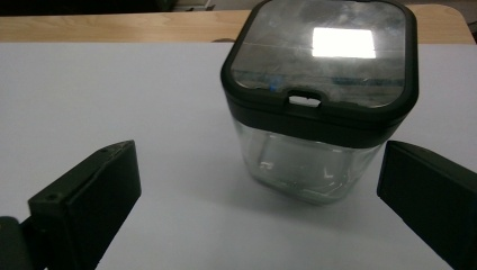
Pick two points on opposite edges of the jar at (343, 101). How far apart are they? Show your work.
Real size ≈ 6.8 cm
Edges: (226, 101), (415, 101)
Size in the image = 415 - 226 = 189 px
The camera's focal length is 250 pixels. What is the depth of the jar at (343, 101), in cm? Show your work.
Depth = focal length × real size / size in the image = 250 × 6.8 / 189 = 9.0 cm
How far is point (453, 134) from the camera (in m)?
0.165
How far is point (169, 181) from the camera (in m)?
0.176
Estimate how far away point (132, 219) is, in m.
0.164
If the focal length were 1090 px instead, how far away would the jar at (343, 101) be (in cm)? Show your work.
Depth = focal length × real size / size in the image = 1090 × 6.8 / 189 = 39.2 cm
